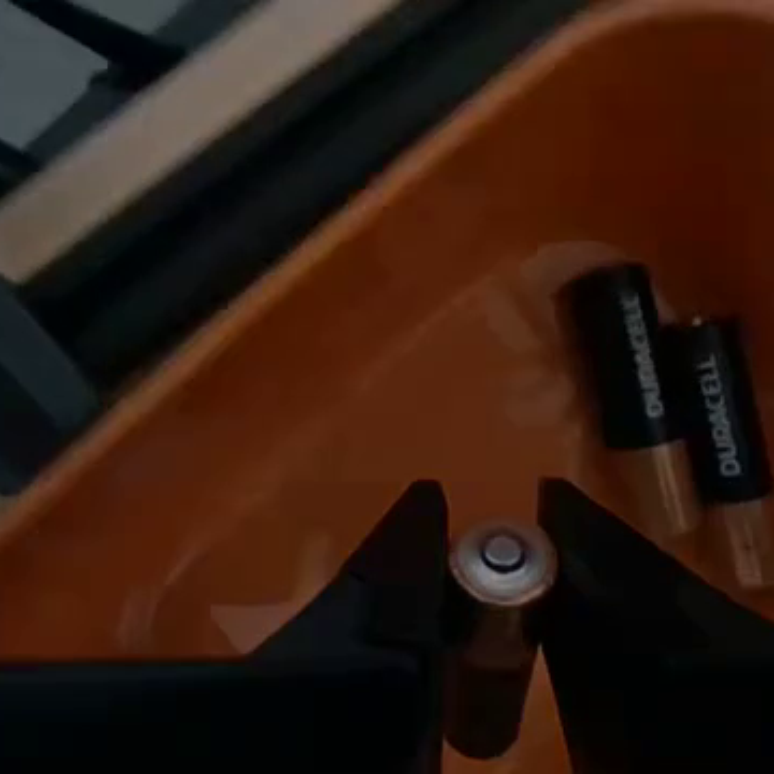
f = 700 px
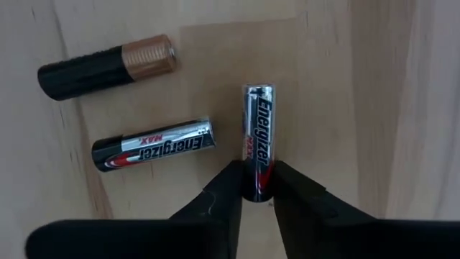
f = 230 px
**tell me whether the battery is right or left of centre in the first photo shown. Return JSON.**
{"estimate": "right"}

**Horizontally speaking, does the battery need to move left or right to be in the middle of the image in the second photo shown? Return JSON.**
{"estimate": "right"}

